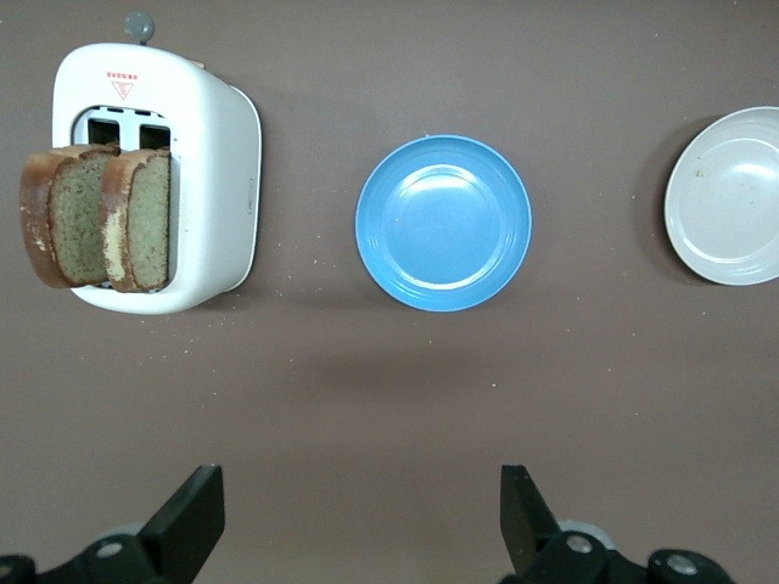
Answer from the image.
Question: how wide the blue plate is?
A: 4.1 in
B: 2.1 in
C: 7.7 in
Answer: C

Question: Estimate the distance that separates the blue plate at (444, 219) and the brown crusted bread slice at (61, 177).
A: 24.1 in
B: 14.4 in
C: 8.6 in
Answer: B

Question: The blue plate or the brown crusted bread slice at (61, 177): which one is farther away from the camera?
A: the blue plate
B: the brown crusted bread slice
Answer: A

